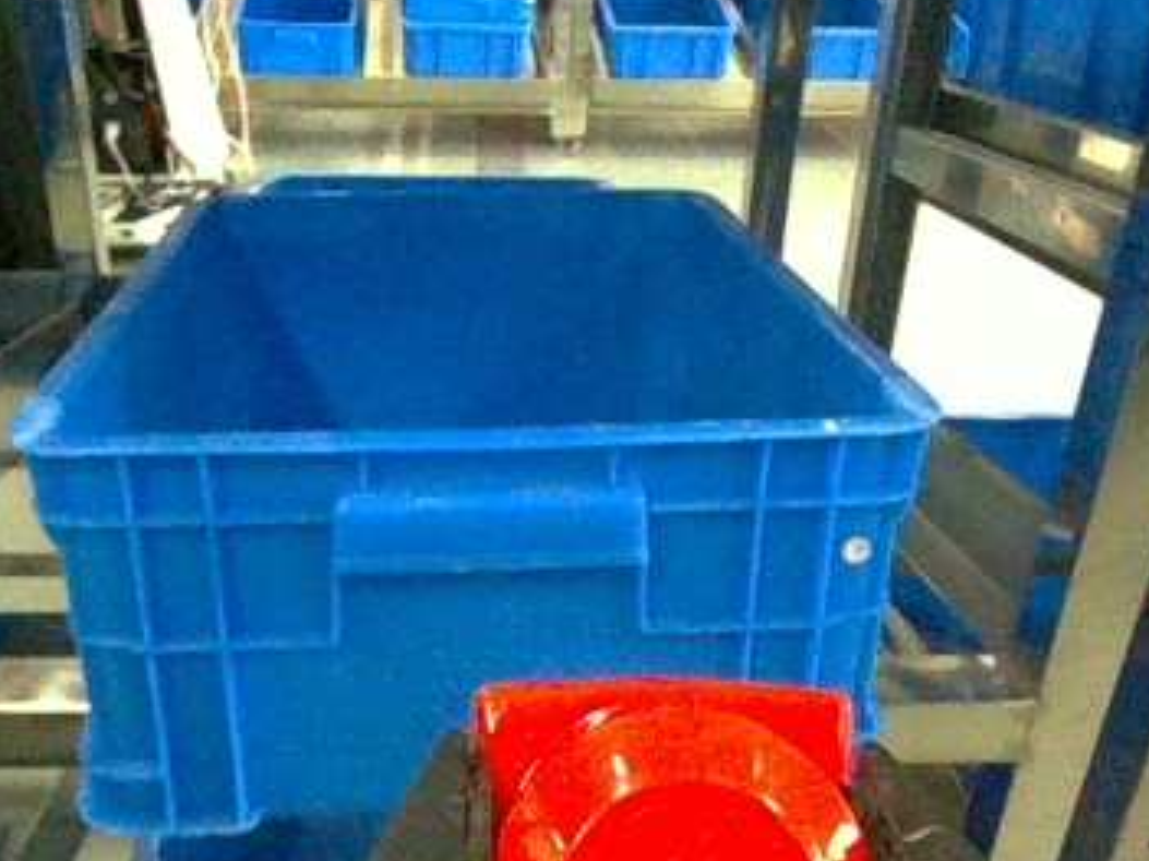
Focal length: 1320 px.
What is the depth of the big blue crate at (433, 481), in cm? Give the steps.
Real span ≈ 31.4 cm
Endpoints: (65, 550), (917, 391)
Apparent span = √((917 − 65)² + (550 − 391)²) = 867 px
Distance = focal length × real span ÷ apparent span = 1320 × 31.4 ÷ 867 = 47.8 cm
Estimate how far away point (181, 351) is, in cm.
66.4
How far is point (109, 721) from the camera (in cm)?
48.1
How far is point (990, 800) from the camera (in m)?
0.660
